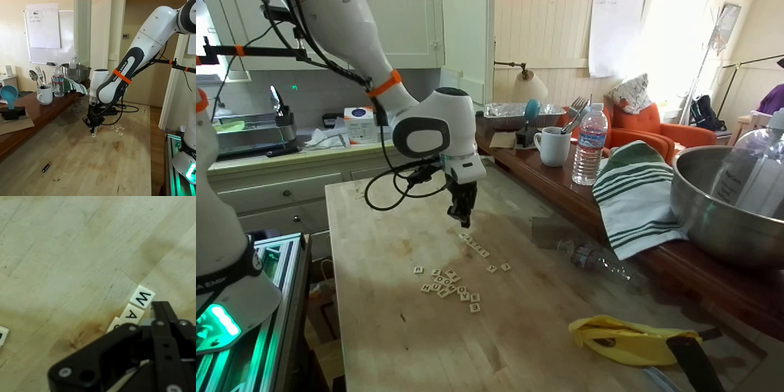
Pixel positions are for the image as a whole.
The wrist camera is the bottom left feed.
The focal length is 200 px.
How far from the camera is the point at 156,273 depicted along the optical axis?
18.2 cm

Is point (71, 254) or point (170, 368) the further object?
point (71, 254)

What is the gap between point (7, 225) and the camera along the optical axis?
169 mm

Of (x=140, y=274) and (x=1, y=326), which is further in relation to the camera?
(x=1, y=326)

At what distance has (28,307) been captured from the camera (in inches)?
7.72

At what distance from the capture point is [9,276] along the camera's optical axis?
18.5cm

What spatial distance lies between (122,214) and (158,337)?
0.11m

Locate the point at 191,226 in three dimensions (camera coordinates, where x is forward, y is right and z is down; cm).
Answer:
(16.6, 8.2, -5.9)

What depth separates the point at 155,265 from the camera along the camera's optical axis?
18.0 centimetres

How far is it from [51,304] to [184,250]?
5.23 inches

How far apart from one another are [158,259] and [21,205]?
0.12 metres

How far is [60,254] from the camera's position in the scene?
0.18 metres

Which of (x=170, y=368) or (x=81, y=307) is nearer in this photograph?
(x=170, y=368)

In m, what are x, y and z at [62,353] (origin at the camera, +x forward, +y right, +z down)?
(0.216, -0.037, 0.063)

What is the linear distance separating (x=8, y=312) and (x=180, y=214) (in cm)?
17.7

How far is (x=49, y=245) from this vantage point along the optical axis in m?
0.17

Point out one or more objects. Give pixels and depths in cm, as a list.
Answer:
- tile (132,313): 19.4 cm

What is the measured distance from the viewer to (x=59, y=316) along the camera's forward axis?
0.656 feet
